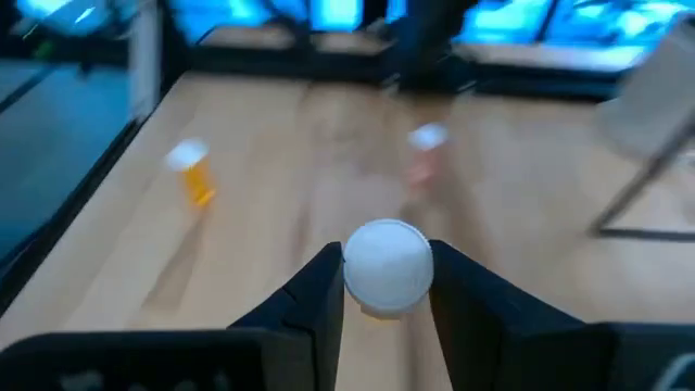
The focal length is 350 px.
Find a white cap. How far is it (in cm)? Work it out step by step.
Pixel: (387, 253)
Edges: (388, 219), (388, 315)
Size in the image = 315 − 219 = 96 px
Physical size ≈ 2.7 cm
Depth = focal length × physical size / size in the image = 350 × 2.7 / 96 = 9.8 cm
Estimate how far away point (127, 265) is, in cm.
30.8
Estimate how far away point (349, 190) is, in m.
0.383
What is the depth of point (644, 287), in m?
0.320
